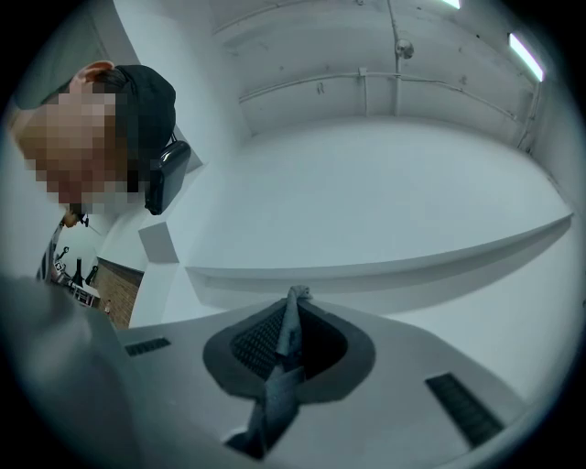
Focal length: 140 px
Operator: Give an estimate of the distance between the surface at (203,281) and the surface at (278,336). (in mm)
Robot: About 745 mm, straight-line.
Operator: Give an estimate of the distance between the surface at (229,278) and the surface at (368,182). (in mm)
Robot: About 774 mm, straight-line.
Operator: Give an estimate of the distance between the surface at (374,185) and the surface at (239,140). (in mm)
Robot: About 1339 mm, straight-line.
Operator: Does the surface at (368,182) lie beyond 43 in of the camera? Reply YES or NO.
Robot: NO
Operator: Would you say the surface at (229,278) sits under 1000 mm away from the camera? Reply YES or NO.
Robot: YES
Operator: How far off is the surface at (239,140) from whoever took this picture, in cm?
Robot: Roughly 120.2 cm from the viewpoint.
